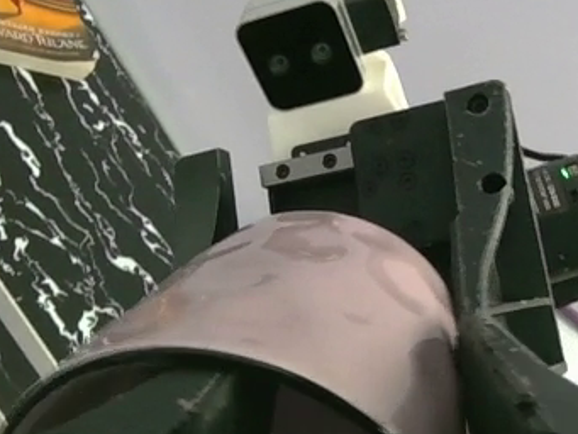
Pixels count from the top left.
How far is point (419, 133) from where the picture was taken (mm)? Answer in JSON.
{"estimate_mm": 236}
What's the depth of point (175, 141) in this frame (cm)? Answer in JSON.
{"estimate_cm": 77.8}
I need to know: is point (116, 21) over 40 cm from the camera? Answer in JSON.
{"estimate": true}
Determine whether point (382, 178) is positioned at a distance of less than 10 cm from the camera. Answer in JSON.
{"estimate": false}
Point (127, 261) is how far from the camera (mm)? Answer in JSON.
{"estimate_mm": 621}
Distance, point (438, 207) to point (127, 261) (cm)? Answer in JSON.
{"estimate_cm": 44.1}
